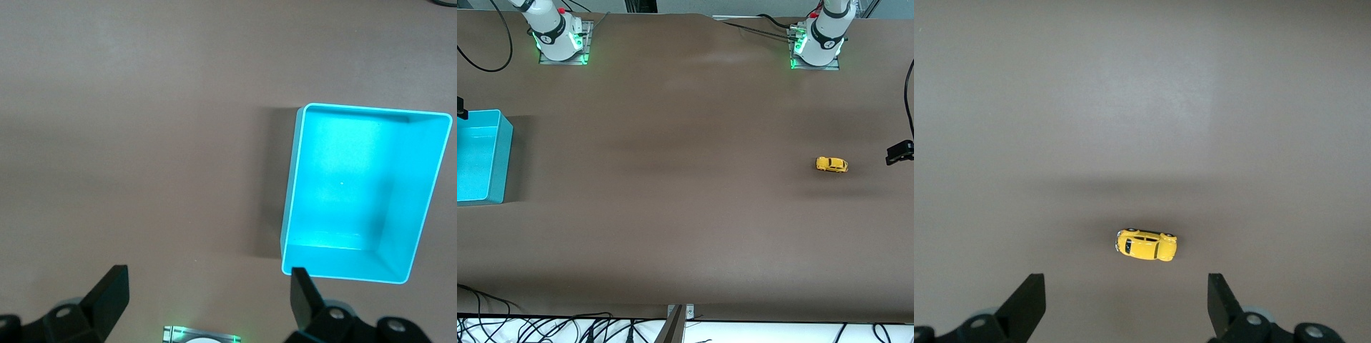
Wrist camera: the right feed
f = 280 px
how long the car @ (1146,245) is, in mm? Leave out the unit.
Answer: 108
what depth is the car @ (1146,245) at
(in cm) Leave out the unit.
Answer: 47.2
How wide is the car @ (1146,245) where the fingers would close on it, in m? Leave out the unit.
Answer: 0.049
